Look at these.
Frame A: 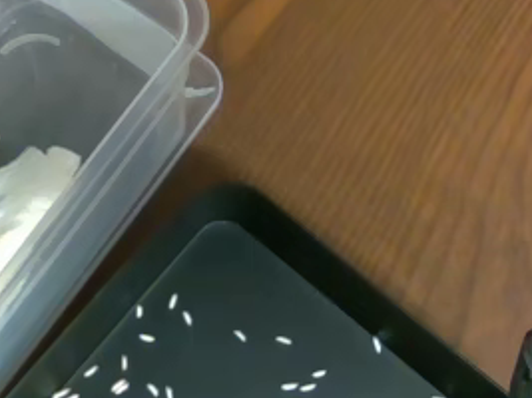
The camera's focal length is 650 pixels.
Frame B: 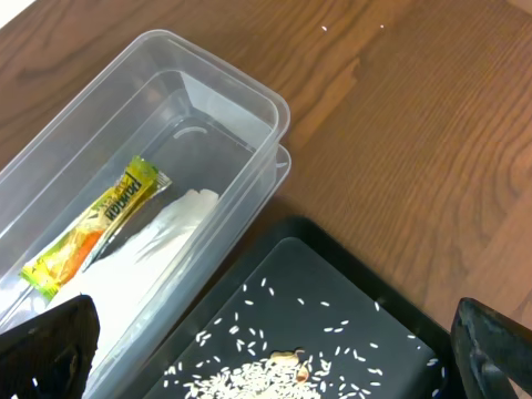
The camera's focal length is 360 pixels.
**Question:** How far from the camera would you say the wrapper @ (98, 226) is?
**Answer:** Approx. 29.6 cm.

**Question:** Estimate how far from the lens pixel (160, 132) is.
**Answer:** Approx. 34.1 cm.

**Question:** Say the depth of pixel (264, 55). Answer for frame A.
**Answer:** Approx. 33.8 cm.

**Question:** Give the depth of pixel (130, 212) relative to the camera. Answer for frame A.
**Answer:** Approx. 30.8 cm.

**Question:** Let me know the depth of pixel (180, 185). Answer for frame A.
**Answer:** Approx. 31.6 cm.

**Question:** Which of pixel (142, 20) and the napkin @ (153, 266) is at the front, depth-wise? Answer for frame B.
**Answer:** The napkin @ (153, 266).

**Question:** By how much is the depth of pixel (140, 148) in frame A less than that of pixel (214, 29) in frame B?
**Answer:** 12.8 cm.

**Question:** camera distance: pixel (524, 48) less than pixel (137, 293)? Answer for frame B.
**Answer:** No.

